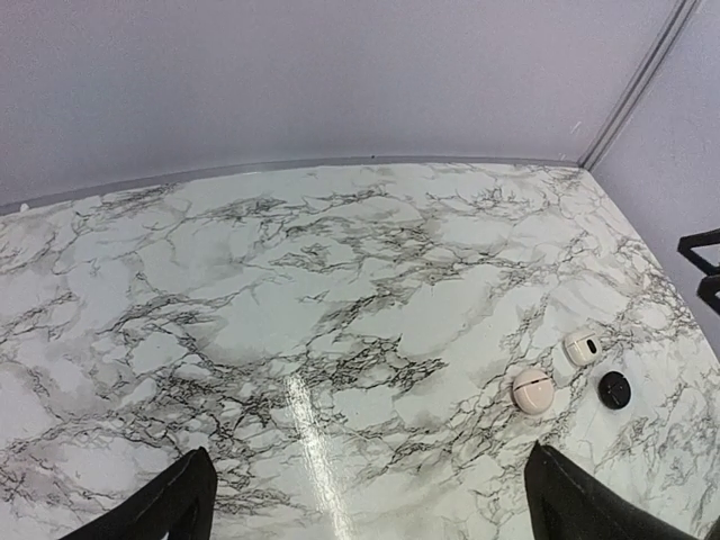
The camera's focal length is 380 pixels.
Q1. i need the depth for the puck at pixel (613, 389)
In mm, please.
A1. 381mm

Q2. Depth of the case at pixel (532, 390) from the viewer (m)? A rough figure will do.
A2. 0.36m

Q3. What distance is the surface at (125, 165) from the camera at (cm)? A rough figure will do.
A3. 44cm

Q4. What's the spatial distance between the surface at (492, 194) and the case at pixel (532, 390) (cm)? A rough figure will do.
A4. 34cm

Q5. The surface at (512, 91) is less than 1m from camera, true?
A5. yes

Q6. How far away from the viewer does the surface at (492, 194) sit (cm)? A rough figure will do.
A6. 58cm

